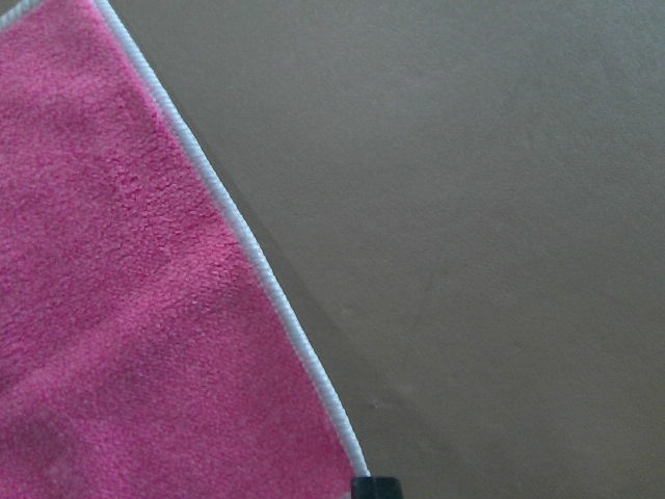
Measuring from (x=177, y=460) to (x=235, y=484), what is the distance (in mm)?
25

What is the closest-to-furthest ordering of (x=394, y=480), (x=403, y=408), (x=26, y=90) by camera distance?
(x=394, y=480) → (x=403, y=408) → (x=26, y=90)

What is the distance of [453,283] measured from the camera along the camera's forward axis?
178 mm

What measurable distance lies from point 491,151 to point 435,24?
5.3 cm

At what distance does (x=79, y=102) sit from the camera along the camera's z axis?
0.645 feet

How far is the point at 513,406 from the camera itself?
0.569 ft

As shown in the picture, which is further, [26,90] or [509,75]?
[26,90]

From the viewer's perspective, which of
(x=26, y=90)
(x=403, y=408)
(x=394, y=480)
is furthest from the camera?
(x=26, y=90)

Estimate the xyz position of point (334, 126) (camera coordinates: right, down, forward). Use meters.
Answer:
(0.000, -0.047, 0.186)

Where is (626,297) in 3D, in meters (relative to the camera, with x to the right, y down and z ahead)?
(0.103, 0.018, 0.170)

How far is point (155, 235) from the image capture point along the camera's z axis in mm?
191

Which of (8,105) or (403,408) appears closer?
(403,408)

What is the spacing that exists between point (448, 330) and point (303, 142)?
0.090m

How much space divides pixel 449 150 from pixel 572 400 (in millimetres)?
100

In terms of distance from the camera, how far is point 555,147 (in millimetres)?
174

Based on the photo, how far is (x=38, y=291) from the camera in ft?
0.644

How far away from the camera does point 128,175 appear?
19.3 cm

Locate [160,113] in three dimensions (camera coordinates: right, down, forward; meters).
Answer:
(-0.069, -0.054, 0.192)

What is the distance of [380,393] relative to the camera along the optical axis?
0.180 m

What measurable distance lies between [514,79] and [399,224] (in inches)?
2.67

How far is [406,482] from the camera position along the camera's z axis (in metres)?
0.177

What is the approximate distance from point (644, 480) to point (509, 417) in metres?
0.050

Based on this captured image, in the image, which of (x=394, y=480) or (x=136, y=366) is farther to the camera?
(x=136, y=366)
